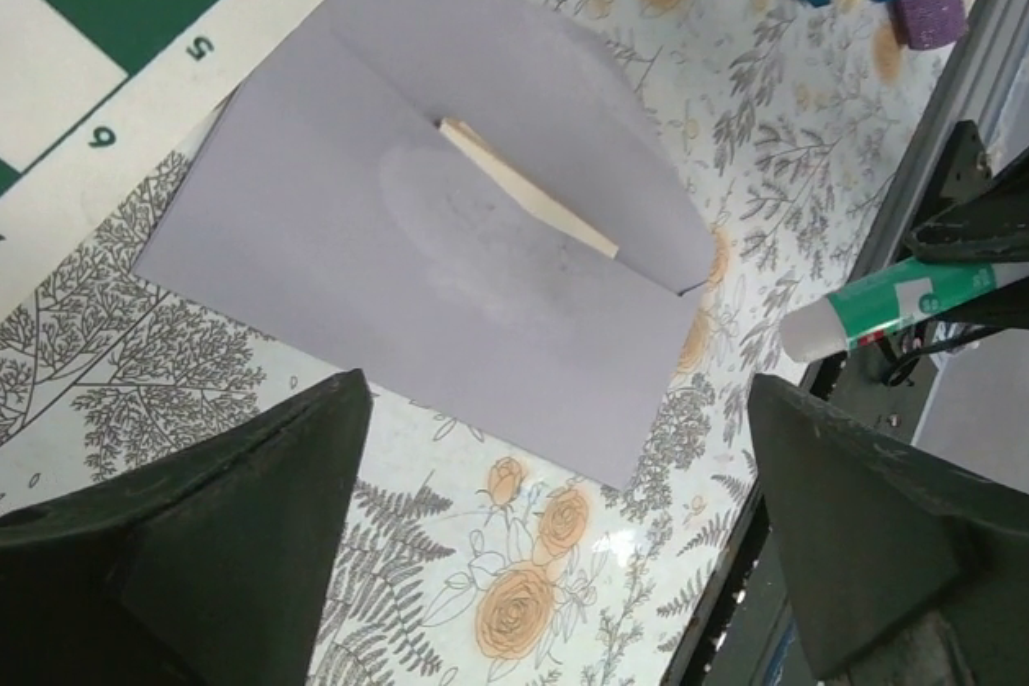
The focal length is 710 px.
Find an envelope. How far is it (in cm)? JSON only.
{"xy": [341, 234], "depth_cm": 23.1}
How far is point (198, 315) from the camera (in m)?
0.205
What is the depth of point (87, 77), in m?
0.183
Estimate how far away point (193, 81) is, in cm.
19.9
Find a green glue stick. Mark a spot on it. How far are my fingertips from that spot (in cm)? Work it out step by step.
Where the fingertips would meet: at (552, 389), depth ≈ 14.9 cm
Green glue stick: at (903, 293), depth ≈ 21.6 cm
Ahead = object depth - fingertip depth = 21.6 - 14.9 = 6.7 cm
Right of the fingertips ≈ 10.8 cm
Down from the fingertips ≈ -2.1 cm
Straight-line distance = √(ahead² + right² + down²) = √(6.7² + 10.8² + (-2.1)²) = 12.9 cm
